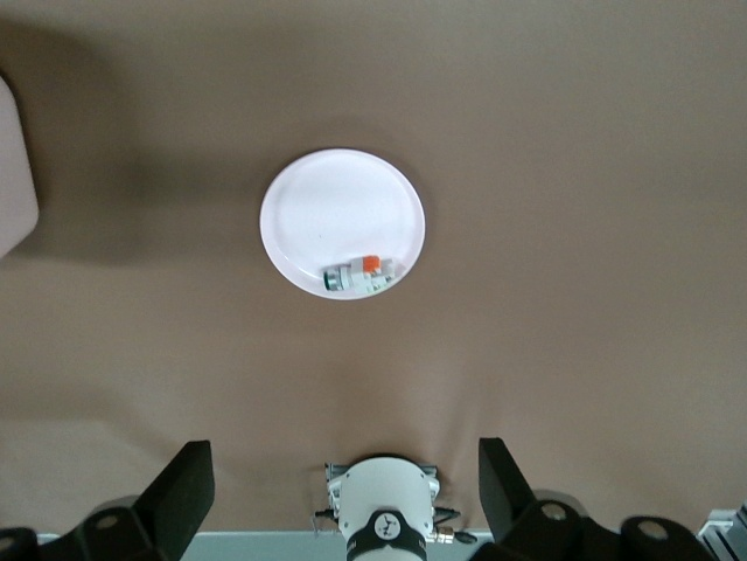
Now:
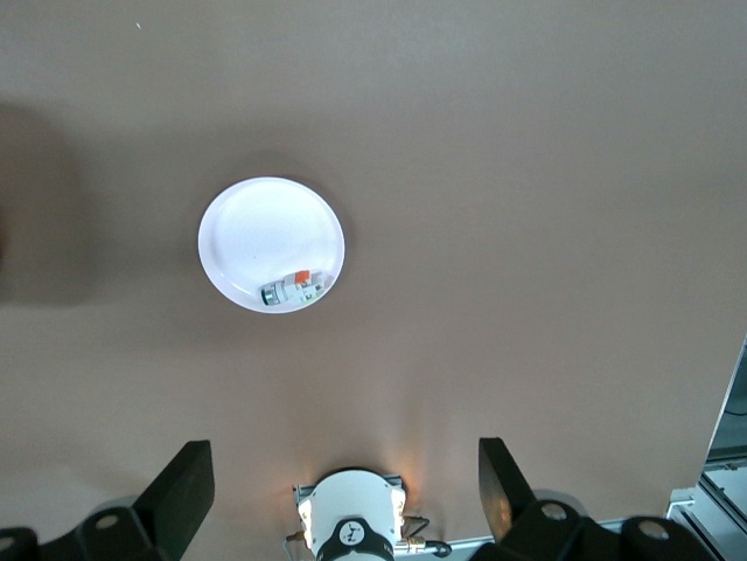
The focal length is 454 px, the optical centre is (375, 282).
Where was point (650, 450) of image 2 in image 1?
[700, 470]
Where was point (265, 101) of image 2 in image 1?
[356, 57]
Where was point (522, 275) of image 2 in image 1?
[611, 284]
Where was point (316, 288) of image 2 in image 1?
[387, 279]
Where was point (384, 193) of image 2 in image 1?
[476, 180]
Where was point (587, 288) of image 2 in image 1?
[679, 305]
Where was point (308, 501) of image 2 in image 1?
[341, 482]
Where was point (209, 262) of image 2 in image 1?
[270, 237]
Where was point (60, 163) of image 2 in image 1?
[111, 109]
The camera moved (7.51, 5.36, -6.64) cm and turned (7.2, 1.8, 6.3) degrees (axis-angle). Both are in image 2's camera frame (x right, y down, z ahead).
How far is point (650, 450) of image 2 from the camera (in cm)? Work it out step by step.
Same point in image 1: (700, 470)
Lens distortion: small
Without the rotation = (700, 470) rotated by (-7.2, -1.8, -6.3) degrees = (719, 497)
Disparity in x = 719 - 650 = 69 px
Pixels from centre = 719 - 375 = 344 px
Depth = (focal length * move right - pixels from centre * move ahead) / disparity = (454 * 7.51 - 344 * (-6.64)) / 69 = (3409.54 - (-2284.16)) / 69 = 5693.7 / 69 = 82.5 cm
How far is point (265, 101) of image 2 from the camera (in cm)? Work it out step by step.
Same point in image 1: (356, 57)
Lens distortion: small
Without the rotation = (356, 57) rotated by (-7.2, -1.8, -6.3) degrees = (323, 128)
Disparity in x = 323 - 265 = 58 px
Pixels from centre = 323 - 375 = -52 px
Depth = (focal length * move right - pixels from centre * move ahead) / disparity = (454 * 7.51 - (-52) * (-6.64)) / 58 = (3409.54 - 345.28) / 58 = 3064.26 / 58 = 52.8 cm
